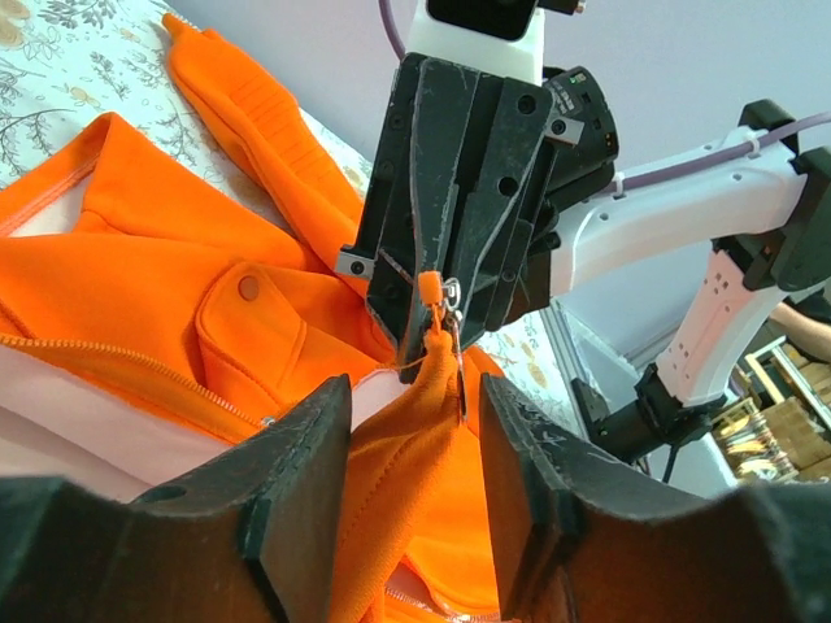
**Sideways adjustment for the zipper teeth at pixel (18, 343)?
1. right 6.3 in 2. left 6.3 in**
2. left 6.3 in

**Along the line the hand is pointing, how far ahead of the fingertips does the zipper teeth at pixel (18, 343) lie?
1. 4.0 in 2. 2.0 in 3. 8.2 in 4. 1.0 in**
2. 2.0 in

